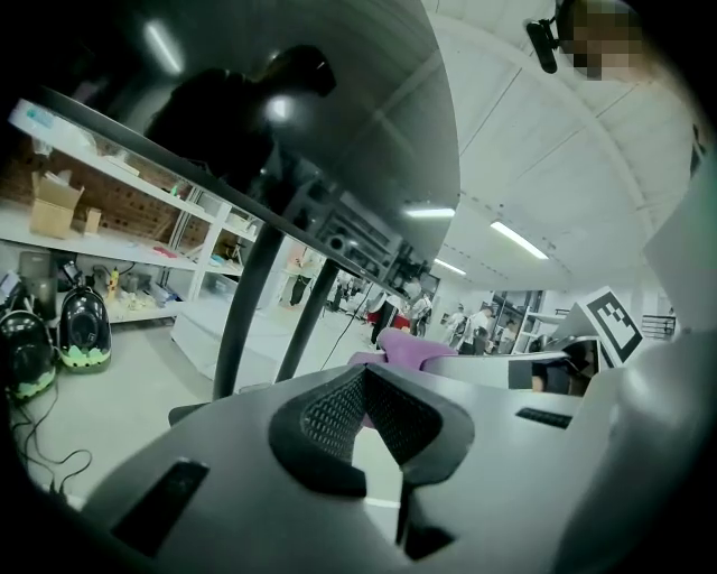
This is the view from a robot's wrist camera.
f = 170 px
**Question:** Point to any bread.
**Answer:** I can't find the bread in this picture.

